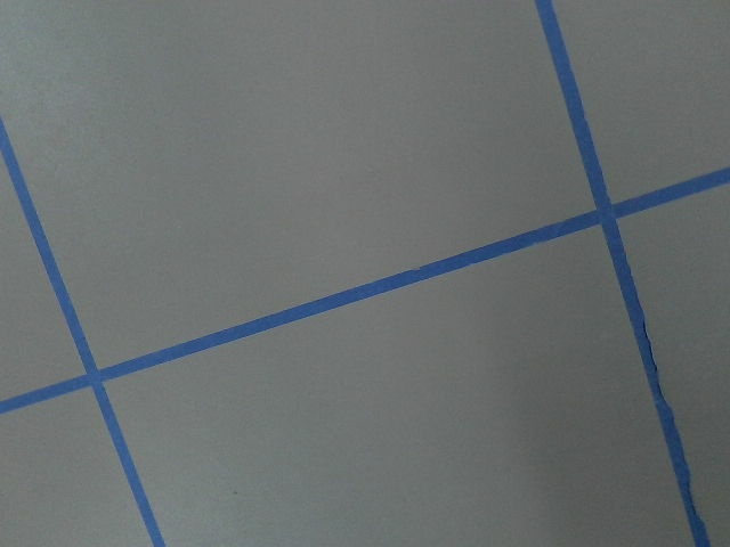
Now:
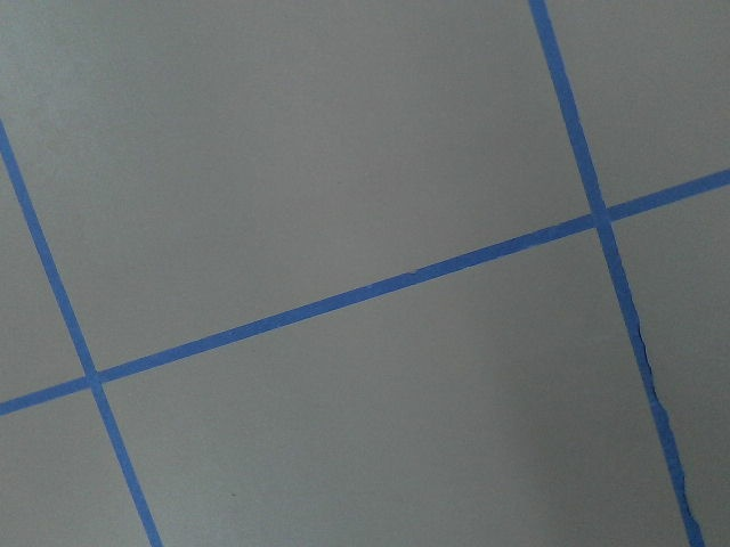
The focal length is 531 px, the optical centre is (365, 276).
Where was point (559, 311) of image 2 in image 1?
[564, 309]
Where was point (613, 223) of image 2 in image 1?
[618, 220]
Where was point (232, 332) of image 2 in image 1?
[233, 329]
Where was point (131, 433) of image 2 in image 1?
[133, 431]
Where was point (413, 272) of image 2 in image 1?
[416, 270]
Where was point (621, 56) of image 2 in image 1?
[627, 50]
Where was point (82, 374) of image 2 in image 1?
[83, 372]
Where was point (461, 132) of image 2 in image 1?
[465, 128]
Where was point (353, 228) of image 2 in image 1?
[355, 225]
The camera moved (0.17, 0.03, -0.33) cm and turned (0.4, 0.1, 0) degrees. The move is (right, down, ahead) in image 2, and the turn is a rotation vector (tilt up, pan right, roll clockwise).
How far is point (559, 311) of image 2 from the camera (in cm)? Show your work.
Same point in image 1: (564, 309)
Lens distortion: small
Corrected for the turn = (564, 309) rotated by (-0.4, -0.1, 0) degrees = (563, 313)
Shift in x = 563 - 559 = 4 px, too small to triangulate
Depth by eye ≈ 37.8 cm
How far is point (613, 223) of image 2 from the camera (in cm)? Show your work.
Same point in image 1: (618, 220)
Lens distortion: small
Corrected for the turn = (618, 220) rotated by (-0.4, -0.1, 0) degrees = (617, 224)
Shift in x = 617 - 613 = 4 px, too small to triangulate
Depth by eye ≈ 36.7 cm
